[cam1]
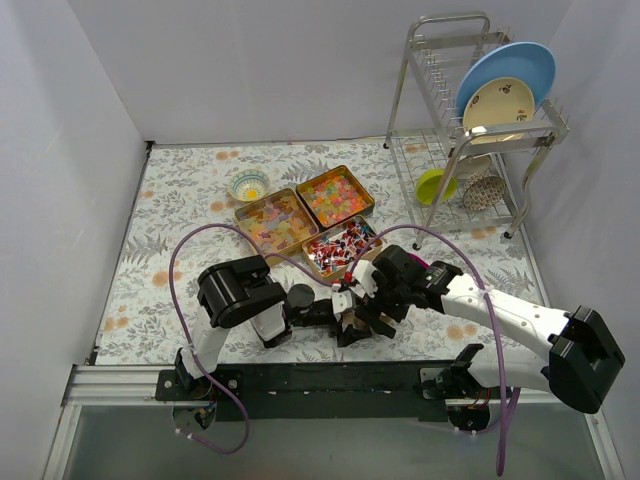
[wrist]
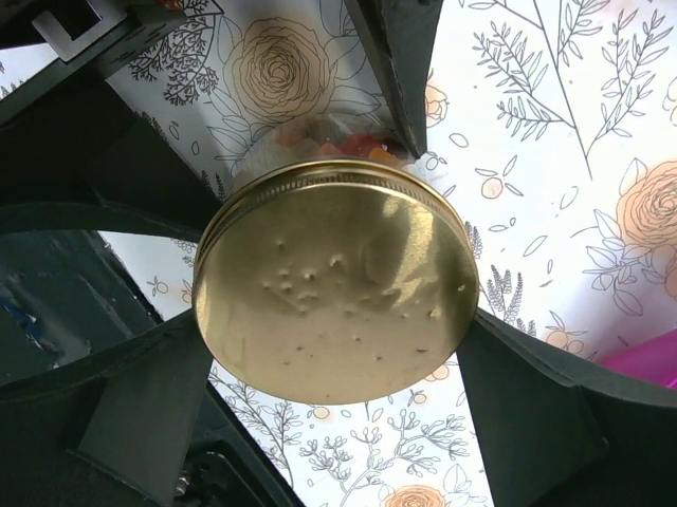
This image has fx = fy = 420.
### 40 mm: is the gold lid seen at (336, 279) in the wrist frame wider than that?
yes

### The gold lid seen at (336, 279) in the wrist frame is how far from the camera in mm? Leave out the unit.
113

